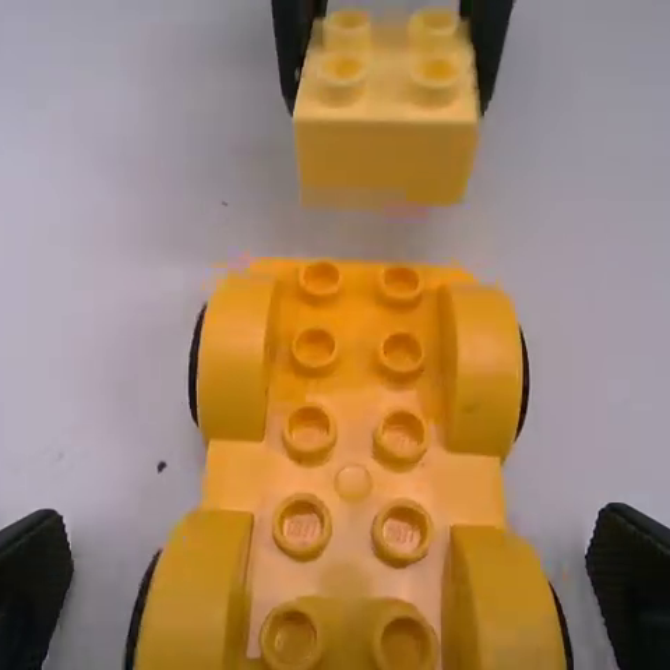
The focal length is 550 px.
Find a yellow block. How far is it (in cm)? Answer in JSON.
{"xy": [387, 103], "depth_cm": 9.8}
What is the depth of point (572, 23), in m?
0.205
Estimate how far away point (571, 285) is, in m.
0.141
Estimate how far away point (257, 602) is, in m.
0.082
